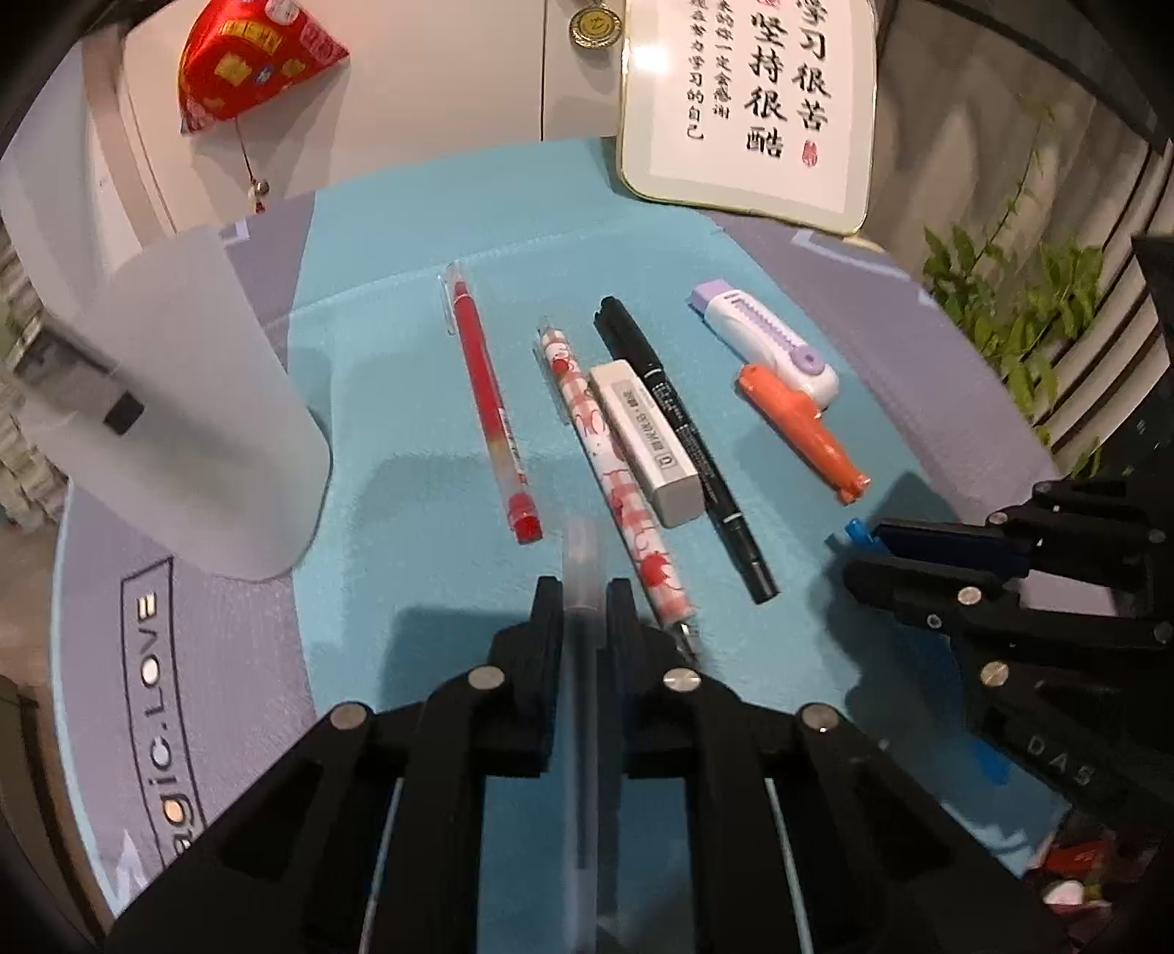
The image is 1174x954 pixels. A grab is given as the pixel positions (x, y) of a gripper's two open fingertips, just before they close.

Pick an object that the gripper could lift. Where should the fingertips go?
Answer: [[698, 357], [792, 318]]

